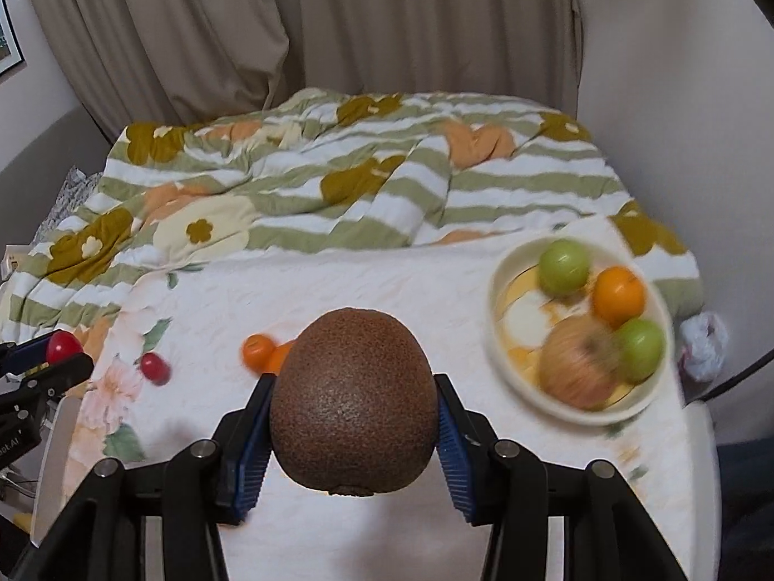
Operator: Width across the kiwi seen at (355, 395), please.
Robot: 4.9 cm
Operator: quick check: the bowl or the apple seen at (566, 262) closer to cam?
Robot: the apple
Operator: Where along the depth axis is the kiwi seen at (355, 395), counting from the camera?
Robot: 8.8 cm
